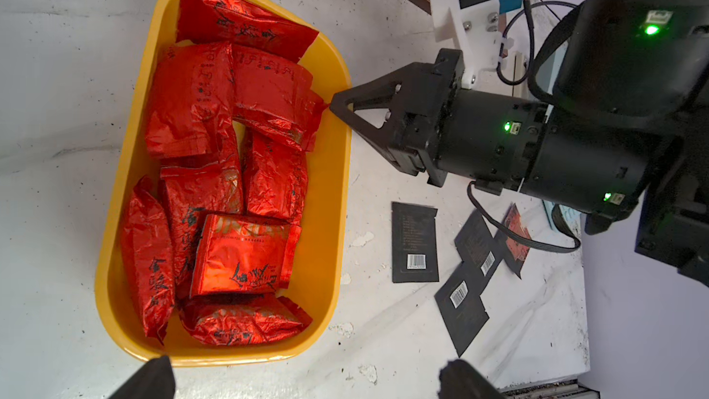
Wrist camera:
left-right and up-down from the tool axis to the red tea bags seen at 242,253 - 2.0 inches to the left, then 2.3 inches down
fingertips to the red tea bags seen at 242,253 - 6.1 inches
